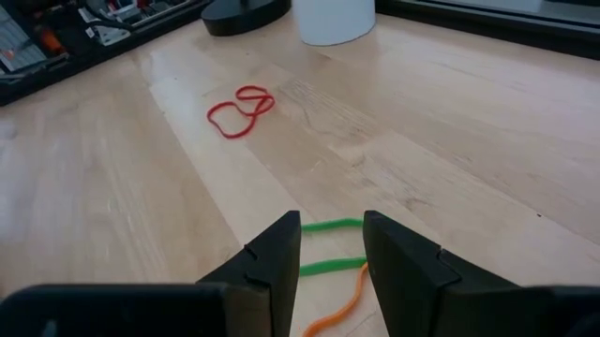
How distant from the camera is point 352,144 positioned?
0.773ft

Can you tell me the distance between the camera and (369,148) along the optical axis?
0.746 ft

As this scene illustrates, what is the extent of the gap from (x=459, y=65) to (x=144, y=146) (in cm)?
31.2

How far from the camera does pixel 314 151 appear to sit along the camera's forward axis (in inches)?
9.46

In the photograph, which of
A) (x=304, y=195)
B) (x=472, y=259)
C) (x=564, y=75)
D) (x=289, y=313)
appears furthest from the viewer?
(x=564, y=75)

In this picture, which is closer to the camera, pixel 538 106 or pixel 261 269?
pixel 261 269

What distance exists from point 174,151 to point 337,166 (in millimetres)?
161

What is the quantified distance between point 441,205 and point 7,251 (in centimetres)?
33.0

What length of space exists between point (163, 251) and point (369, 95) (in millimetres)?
210

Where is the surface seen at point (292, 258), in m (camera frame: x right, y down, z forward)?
(-0.002, 0.024, 0.083)

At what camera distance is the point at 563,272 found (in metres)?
0.140

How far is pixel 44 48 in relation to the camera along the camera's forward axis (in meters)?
0.535

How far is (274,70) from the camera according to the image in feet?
1.161

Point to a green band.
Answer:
(330, 225)

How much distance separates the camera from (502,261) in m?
0.149

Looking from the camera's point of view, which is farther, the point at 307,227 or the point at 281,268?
the point at 307,227

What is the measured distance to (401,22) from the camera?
0.362 m

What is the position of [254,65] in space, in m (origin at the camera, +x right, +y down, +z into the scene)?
(-0.059, -0.132, 0.379)
